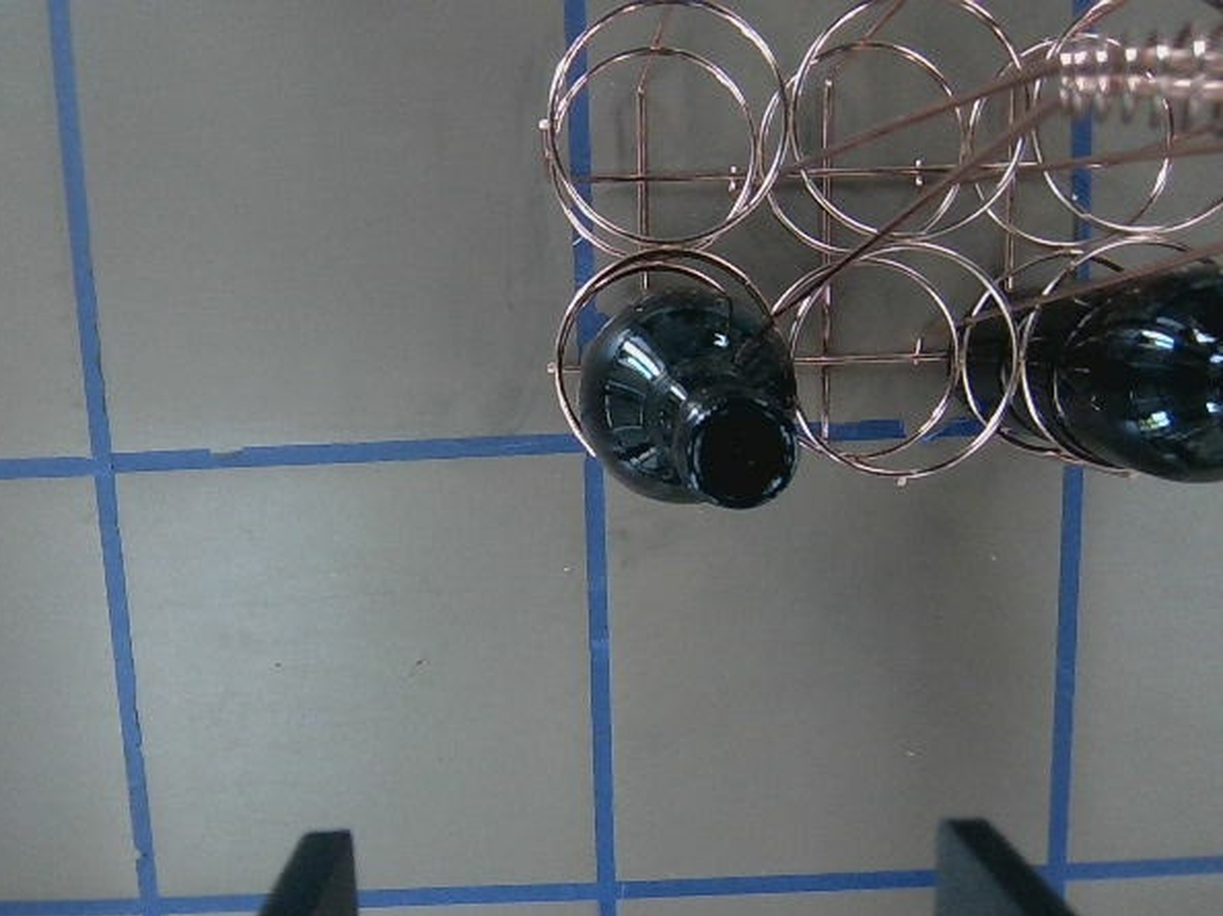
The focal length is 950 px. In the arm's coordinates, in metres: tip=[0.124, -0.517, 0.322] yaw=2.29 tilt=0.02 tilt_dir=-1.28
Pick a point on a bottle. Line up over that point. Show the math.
Bottle: at (1125, 361)
Where the gripper would land: (606, 556)
Gap right in the image ≈ 0.169 m
Gap up in the image ≈ 0.086 m
Image right, in the arm's axes = (cos(yaw), sin(yaw)) = (cos(2.29), sin(2.29)) = (-0.659, 0.752)
Image up, in the arm's axes = (-sin(yaw), cos(yaw)) = (-0.752, -0.659)
Move = gap right × image right + gap up × image up = 0.169 × (-0.659, 0.752) + 0.086 × (-0.752, -0.659) = (-0.176, 0.070) m
New position = tip + move = (0.124, -0.517) + (-0.176, 0.070) = (-0.052, -0.447) m
Distance to move = √((-0.176)² + 0.070²) = 0.189 m
Lined up to begin with (within 0.02 m)? 0.189 ≥ 0.02, so no
